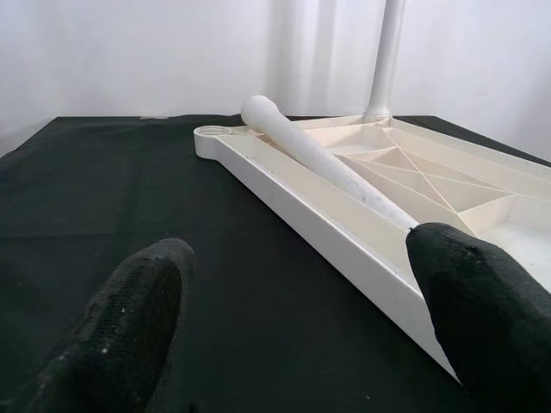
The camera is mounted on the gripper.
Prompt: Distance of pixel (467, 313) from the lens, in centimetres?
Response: about 7 centimetres

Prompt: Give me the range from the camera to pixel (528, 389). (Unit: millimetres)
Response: about 59 millimetres

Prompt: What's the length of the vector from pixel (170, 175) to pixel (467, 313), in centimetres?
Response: about 40 centimetres

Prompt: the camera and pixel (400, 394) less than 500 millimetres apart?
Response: yep

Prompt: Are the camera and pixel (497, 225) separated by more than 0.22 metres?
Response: yep

